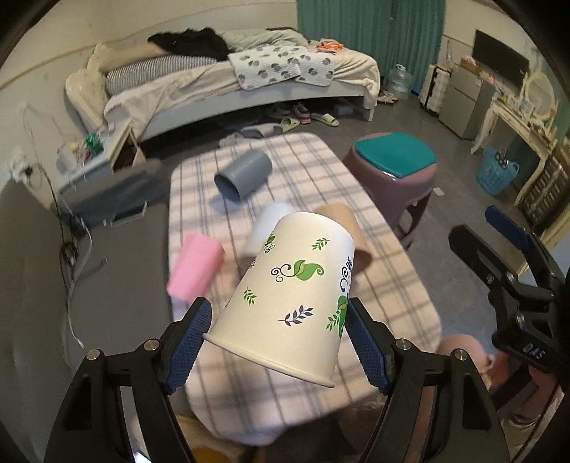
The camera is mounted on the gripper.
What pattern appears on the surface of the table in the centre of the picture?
Checkered
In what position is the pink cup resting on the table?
Lying on its side
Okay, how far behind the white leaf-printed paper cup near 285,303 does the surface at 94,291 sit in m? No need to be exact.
Approx. 0.44 meters
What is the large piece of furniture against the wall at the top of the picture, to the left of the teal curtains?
It is a bed.
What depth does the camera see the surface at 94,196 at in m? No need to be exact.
Approx. 0.60 meters
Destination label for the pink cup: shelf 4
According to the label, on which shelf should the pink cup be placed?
The pink cup should be placed on shelf 4.
